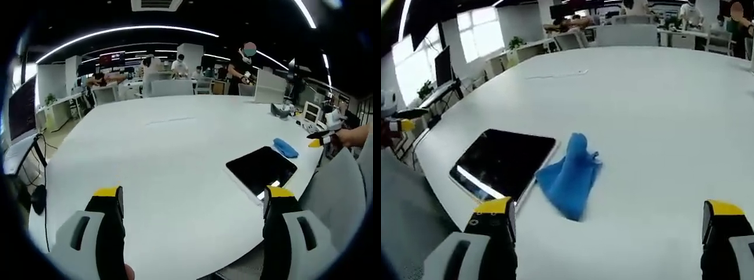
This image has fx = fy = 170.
dist the blue cleaning cloth at 569,174 to the white worktop at 677,125?
(1) 0.209 metres
(2) 0.362 metres
(3) 0.628 metres
(4) 0.120 metres
1
dist the spot at 493,33 to the spot at 513,39?
(1) 1.188 metres
(2) 0.635 metres
1
dist the spot at 611,8 to the spot at 518,109?
(1) 5.801 metres
(2) 11.122 metres
1
dist the spot at 658,219 to the spot at 712,80?
(1) 0.301 metres
(2) 0.109 metres
(3) 0.501 metres
(4) 0.181 metres
3
